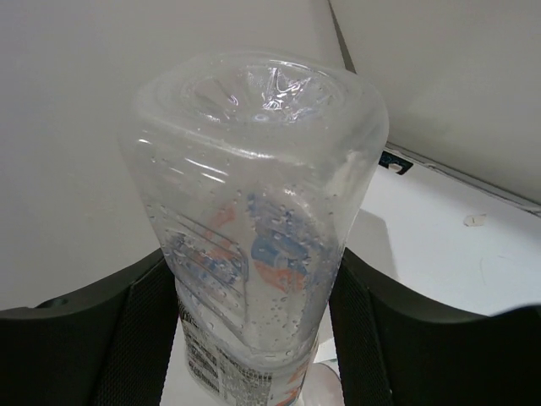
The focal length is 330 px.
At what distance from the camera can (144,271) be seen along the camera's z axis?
0.336 feet

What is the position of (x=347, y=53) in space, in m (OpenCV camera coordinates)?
(0.138, -0.279, 0.595)

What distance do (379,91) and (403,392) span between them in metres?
0.61

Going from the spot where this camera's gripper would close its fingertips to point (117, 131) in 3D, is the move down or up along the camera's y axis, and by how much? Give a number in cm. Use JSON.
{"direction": "up", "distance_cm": 12.7}

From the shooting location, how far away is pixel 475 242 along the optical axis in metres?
0.48

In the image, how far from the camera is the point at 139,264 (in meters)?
0.11

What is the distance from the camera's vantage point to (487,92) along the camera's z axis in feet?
1.36

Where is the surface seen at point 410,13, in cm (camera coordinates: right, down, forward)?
(18.0, -25.1, 42.3)

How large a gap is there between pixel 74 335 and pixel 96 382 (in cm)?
1.7

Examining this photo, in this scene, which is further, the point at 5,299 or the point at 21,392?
the point at 5,299

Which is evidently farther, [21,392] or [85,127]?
[85,127]

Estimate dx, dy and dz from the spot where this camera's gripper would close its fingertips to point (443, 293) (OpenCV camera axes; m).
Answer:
(0.247, 0.102, 0.309)

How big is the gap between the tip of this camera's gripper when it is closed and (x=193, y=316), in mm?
44

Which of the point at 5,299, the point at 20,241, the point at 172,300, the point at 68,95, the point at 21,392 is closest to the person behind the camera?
the point at 21,392

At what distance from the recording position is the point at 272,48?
52.9cm

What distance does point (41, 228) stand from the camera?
0.49m

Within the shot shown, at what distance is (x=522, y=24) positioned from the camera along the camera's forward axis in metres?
0.33

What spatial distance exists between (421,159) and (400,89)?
0.15 m

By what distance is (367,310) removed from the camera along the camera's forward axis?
3.33 inches

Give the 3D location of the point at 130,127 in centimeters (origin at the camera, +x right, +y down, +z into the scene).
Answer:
(-20.0, -11.5, 47.1)

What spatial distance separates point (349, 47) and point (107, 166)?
44.6 centimetres

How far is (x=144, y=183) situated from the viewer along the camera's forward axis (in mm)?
528

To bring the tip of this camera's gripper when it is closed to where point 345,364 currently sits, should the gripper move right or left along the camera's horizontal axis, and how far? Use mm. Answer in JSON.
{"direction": "right", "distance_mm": 31}

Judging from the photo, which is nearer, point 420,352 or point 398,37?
point 420,352

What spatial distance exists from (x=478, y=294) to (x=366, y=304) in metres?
0.44

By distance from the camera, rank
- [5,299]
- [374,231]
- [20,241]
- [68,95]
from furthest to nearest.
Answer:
[5,299] > [20,241] > [68,95] > [374,231]

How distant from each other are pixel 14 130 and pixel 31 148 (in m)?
0.03
